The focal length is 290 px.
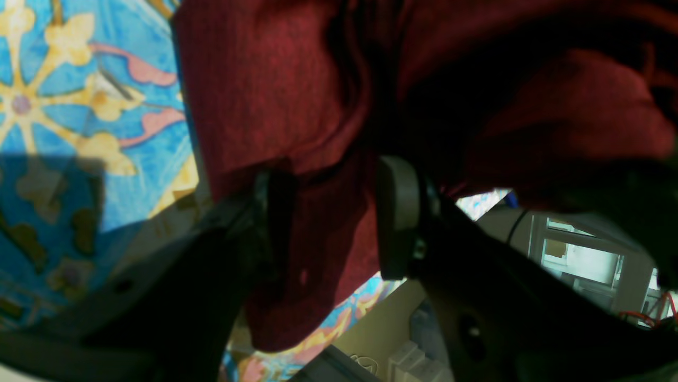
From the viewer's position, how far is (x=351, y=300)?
0.631 ft

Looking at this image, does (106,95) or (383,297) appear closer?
(106,95)

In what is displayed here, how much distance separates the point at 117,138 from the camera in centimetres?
9.3

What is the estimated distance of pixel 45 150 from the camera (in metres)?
0.081

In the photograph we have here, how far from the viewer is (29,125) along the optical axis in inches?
3.07

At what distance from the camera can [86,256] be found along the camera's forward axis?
91 millimetres

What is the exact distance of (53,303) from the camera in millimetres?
87

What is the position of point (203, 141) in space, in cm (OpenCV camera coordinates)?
(-5.3, -2.0, 10.8)

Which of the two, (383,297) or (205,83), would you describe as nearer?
(205,83)

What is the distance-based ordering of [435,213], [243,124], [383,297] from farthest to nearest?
[383,297] > [243,124] > [435,213]

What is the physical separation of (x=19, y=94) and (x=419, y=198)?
4.51 inches

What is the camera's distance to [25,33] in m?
0.075

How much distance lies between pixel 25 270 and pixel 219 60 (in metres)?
0.087

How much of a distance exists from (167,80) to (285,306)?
0.099 metres

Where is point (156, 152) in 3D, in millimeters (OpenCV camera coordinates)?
(-66, -15, 101)

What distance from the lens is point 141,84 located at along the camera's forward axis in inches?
3.75

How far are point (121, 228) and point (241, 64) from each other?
0.070 metres
